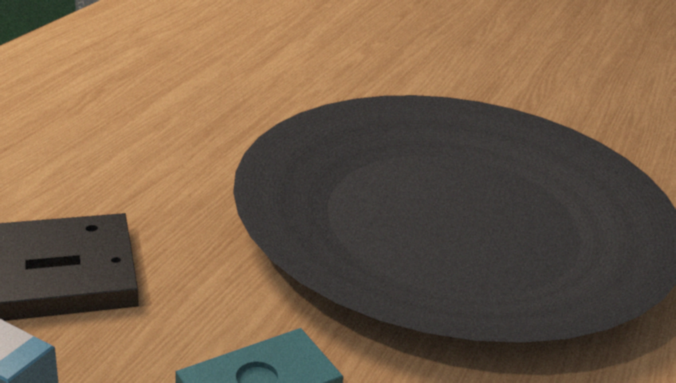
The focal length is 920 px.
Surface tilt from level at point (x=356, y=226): 0 degrees
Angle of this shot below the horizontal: 31 degrees
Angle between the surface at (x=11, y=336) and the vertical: 90 degrees
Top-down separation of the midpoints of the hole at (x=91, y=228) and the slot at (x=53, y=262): 3.2 centimetres
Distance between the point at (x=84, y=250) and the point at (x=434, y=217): 18.9 centimetres
